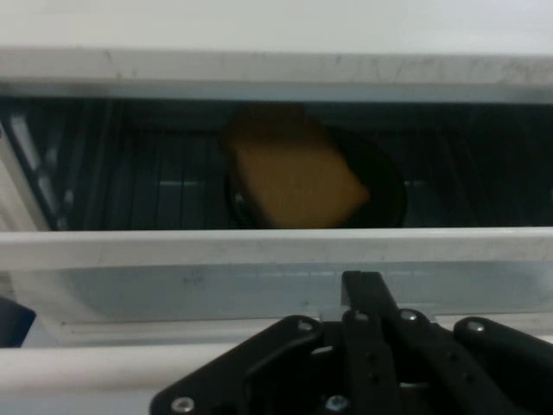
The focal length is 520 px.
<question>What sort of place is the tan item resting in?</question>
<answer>It is inside a dark, open compartment that looks like a pulled-out drawer with white edges.</answer>
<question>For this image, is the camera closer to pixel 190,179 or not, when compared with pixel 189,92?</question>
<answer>nope</answer>
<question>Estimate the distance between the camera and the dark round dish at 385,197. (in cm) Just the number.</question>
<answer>46.1</answer>
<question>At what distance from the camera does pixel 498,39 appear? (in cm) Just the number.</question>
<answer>24.3</answer>
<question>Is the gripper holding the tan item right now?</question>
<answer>No, it isn't touching it.</answer>
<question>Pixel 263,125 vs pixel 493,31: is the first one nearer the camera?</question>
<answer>nope</answer>
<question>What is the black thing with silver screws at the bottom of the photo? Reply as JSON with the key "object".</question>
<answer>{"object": "robot gripper"}</answer>
